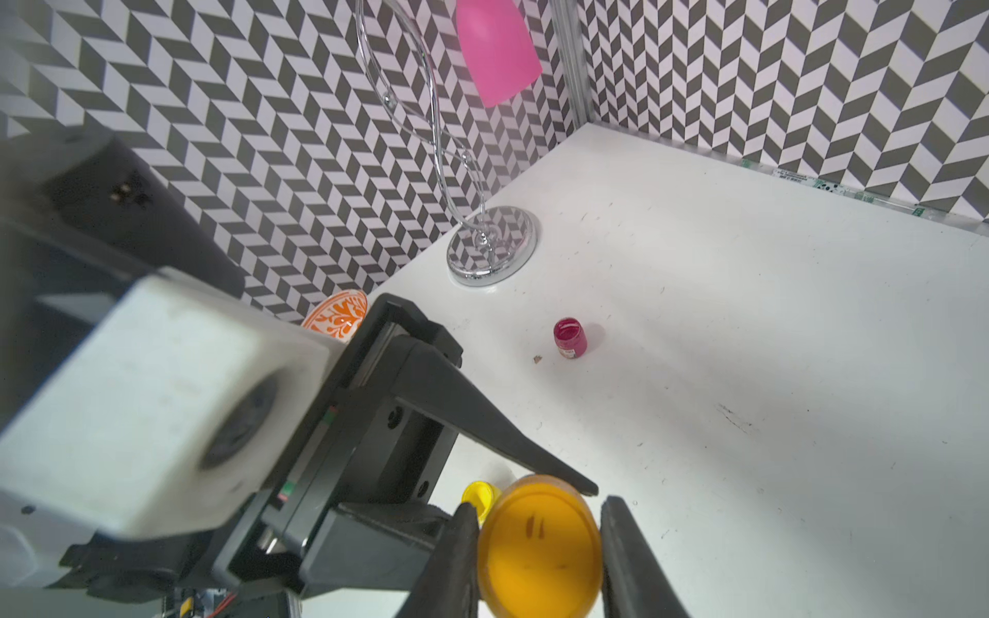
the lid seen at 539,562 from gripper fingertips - 0.009 m
